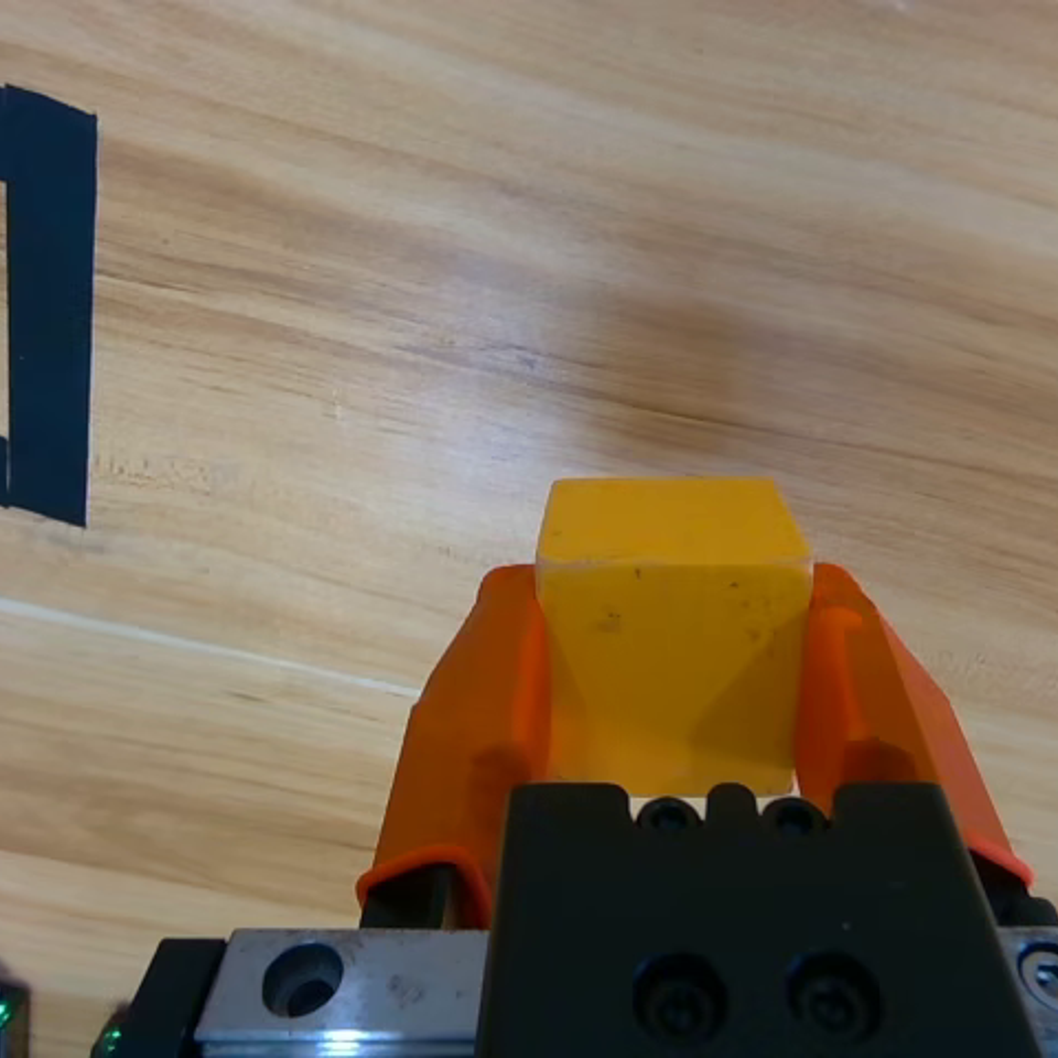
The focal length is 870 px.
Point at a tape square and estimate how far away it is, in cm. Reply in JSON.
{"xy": [27, 309], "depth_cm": 20.7}
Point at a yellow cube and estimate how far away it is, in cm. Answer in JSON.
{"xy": [671, 629], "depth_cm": 12.9}
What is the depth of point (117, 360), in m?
0.21
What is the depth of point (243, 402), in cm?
21.6
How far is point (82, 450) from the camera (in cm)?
22.1
